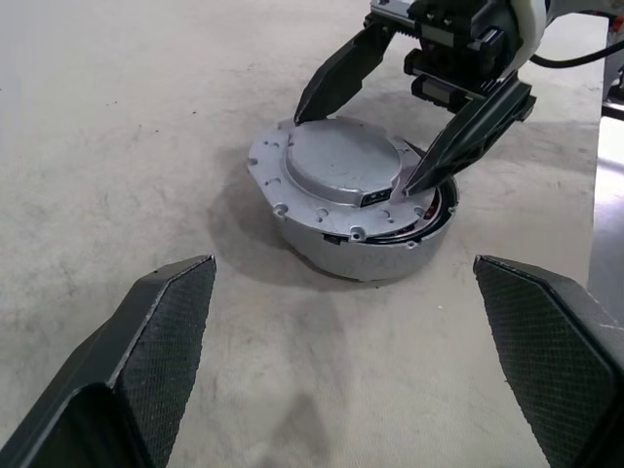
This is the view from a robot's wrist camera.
Question: Depth of the surface at (123, 355) from the viewer? I need it in cm. No need to be exact.
Answer: around 6 cm

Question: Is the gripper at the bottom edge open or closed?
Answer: The gripper is open, with its two dark jaws wide apart.

Question: Need depth of the surface at (128, 442) from the camera. I need it in cm. No need to be exact.
Answer: around 6 cm

Question: Find the distance between the point @ (365, 249) and the camera. I need it in cm. No need to be exact.
Answer: around 17 cm

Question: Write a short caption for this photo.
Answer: A black robotic gripper reaches for the lid of a round grey metal device on a pale, scuffed surface.

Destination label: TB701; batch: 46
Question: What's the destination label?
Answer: The destination label is TB701.

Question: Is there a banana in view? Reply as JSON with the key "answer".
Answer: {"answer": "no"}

